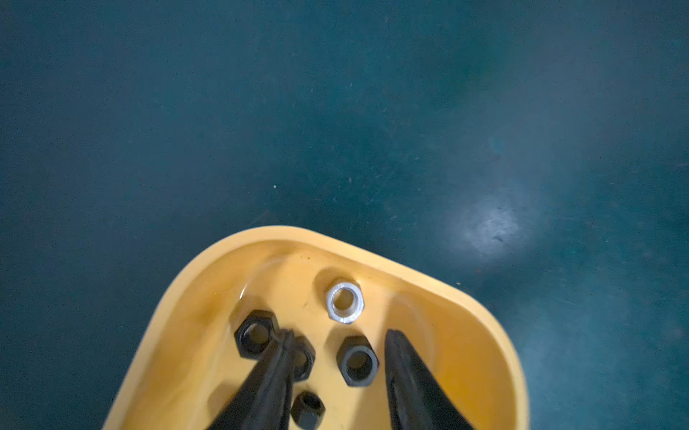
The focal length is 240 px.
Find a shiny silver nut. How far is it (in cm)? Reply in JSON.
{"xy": [345, 297], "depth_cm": 16.0}
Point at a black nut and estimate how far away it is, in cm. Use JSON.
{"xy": [357, 360], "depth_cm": 15.5}
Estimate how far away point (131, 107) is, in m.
0.16
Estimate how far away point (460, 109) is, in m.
0.18
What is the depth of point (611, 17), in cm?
21.0
